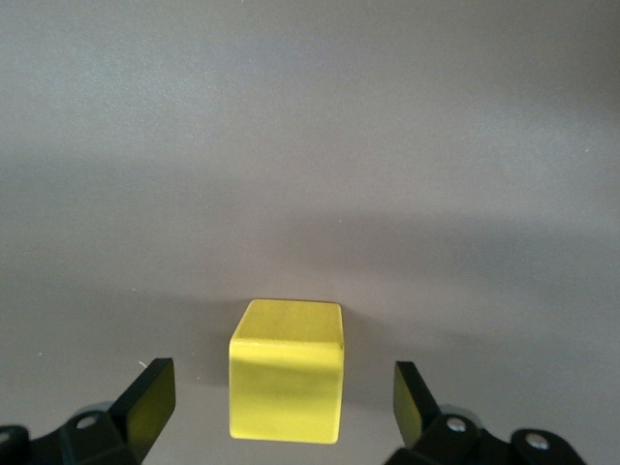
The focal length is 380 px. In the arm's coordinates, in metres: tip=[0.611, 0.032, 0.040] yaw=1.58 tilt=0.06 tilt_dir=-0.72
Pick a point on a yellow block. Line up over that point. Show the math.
Yellow block: pixel (287, 371)
Where the gripper would land: (287, 370)
Gap right in the image ≈ 0.000 m
Gap up in the image ≈ 0.002 m
Image right, in the arm's axes = (cos(yaw), sin(yaw)) = (cos(1.58), sin(1.58)) = (-0.009, 1.000)
Image up, in the arm's axes = (-sin(yaw), cos(yaw)) = (-1.000, -0.009)
Move = gap right × image right + gap up × image up = 0.000 × (-0.009, 1.000) + 0.002 × (-1.000, -0.009) = (-0.002, 0.000) m
Target = tip + move = (0.611, 0.032) + (-0.002, 0.000) = (0.609, 0.032) m
Length of the move = √((-0.002)² + 0.000²) = 0.002 m
Already lined up (within 0.02 m)? 0.002 < 0.02, so yes
